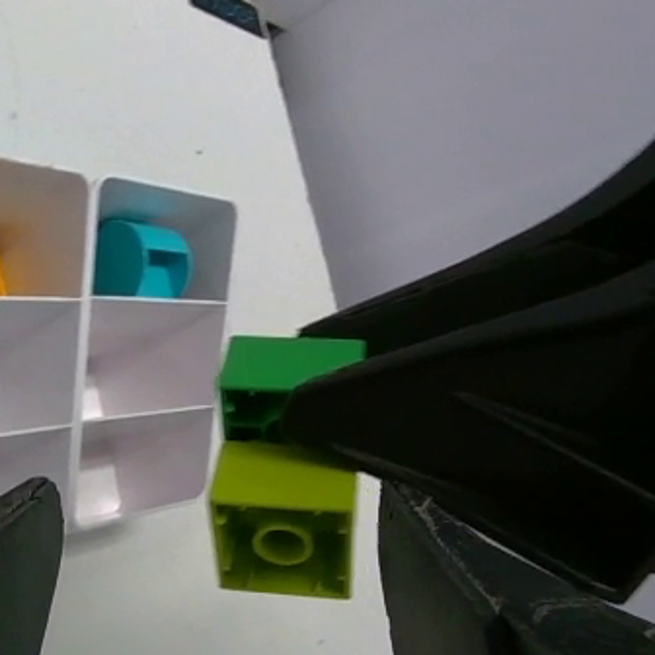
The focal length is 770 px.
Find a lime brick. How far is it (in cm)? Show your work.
Pixel: (285, 540)
Edges: (277, 594), (286, 446)
Span in the image = √((286 - 277)² + (594 - 446)²) = 148 px
True span ≈ 3.6 cm
Distance = focal length × true span / span in the image = 770 × 3.6 / 148 = 18.7 cm
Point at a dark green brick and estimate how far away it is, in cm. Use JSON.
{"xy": [277, 371], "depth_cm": 17.0}
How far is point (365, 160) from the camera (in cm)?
74.7
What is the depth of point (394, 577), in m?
0.13
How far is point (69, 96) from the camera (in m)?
0.51
